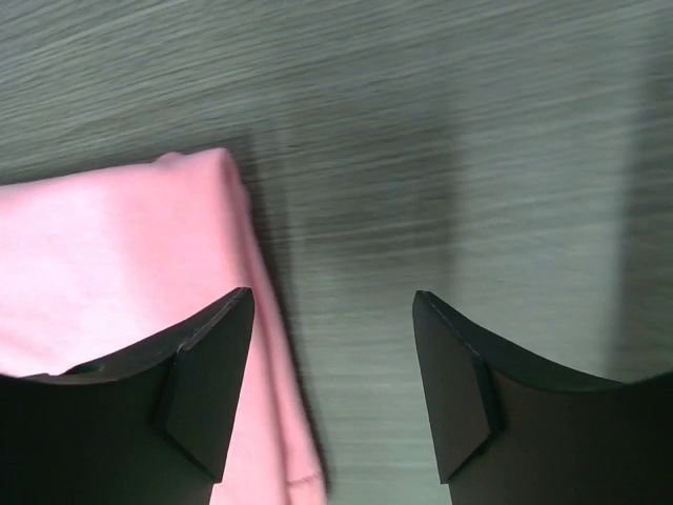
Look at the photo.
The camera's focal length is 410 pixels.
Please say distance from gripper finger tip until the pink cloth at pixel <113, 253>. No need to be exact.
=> ~10 centimetres
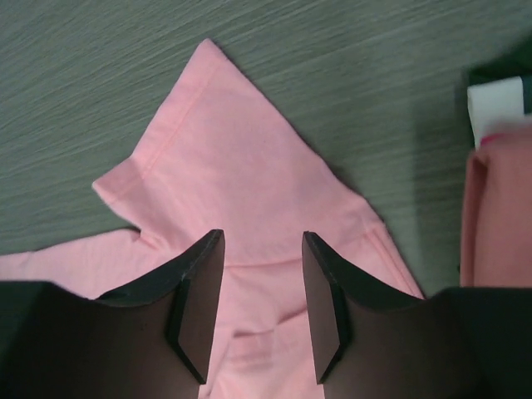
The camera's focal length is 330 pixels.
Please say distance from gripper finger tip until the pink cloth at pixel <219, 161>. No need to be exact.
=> ~12 centimetres
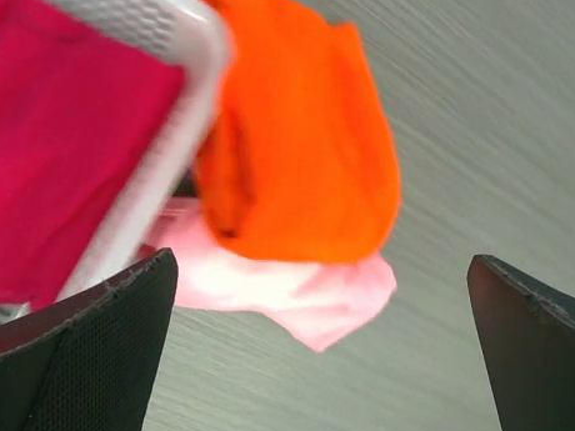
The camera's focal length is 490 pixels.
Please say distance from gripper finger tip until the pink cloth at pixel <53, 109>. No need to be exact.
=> ~25 centimetres
